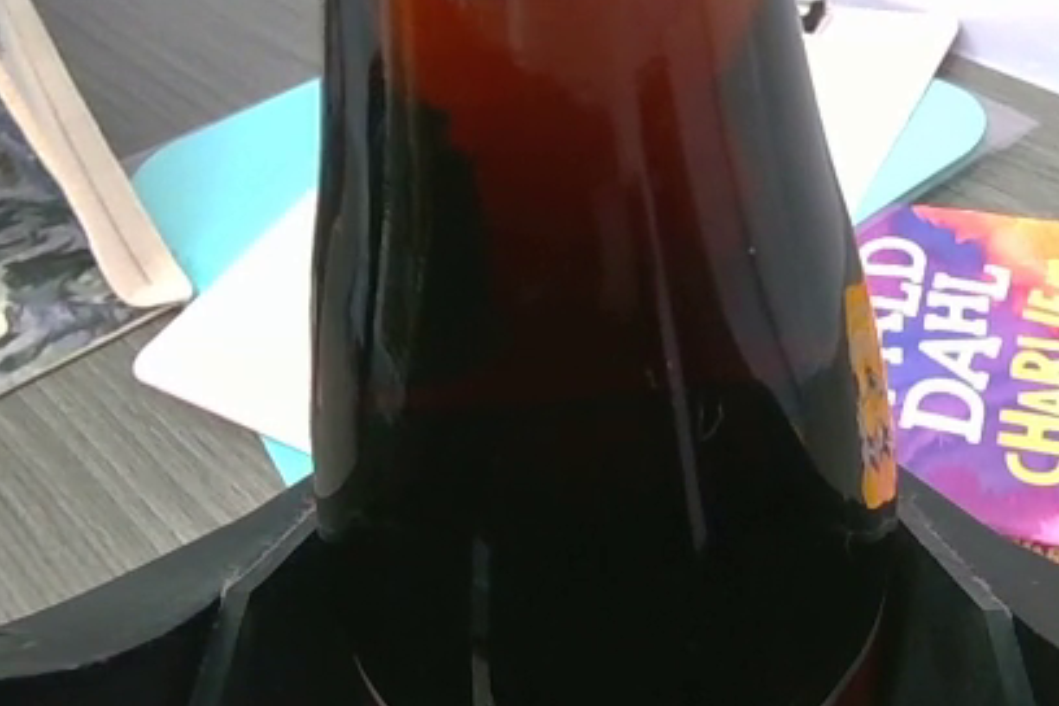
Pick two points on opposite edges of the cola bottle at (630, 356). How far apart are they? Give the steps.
Physical size: about 5.3 cm
Edges: (314, 360), (877, 354)
Size in pixels = sqrt((877 - 314)^2 + (360 - 354)^2) = 563 px
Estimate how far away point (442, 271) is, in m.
0.077
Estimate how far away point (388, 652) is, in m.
0.099
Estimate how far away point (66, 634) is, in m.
0.077
